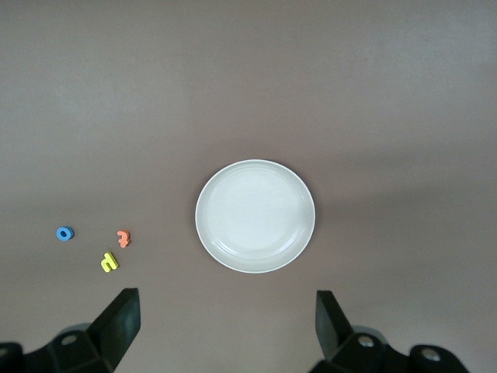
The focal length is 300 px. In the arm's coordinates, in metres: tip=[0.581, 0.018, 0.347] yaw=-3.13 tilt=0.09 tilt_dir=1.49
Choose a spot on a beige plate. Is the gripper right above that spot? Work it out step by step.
Beige plate: pixel (255, 216)
Spot straight below the gripper: (243, 180)
Error right in the picture ≈ 0.019 m
Error up in the picture ≈ -0.063 m
Picture right, in the arm's axes = (cos(yaw), sin(yaw)) = (cos(-3.13), sin(-3.13)) = (-1.000, -0.012)
Picture up, in the arm's axes = (-sin(yaw), cos(yaw)) = (0.012, -1.000)
Move = error right × picture right + error up × picture up = 0.019 × (-1.000, -0.012) + (-0.063) × (0.012, -1.000) = (-0.020, 0.063) m
New position = tip + move = (0.581, 0.018) + (-0.020, 0.063) = (0.561, 0.081) m
Distance to move = √((-0.020)² + 0.063²) = 0.066 m
Lined up (within 0.02 m)? 0.066 ≥ 0.02, so no
